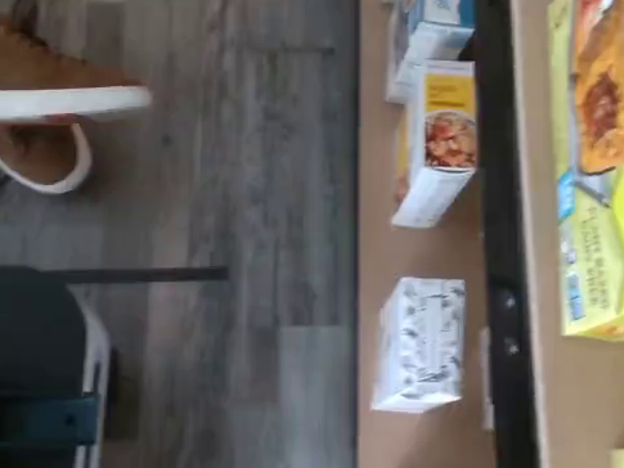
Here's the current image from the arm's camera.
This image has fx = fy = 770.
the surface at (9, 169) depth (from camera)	1.03 m.
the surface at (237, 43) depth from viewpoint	1.18 m.
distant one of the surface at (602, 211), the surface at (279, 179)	The surface at (279, 179).
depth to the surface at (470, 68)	0.86 m.
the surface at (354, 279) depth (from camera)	1.07 m.
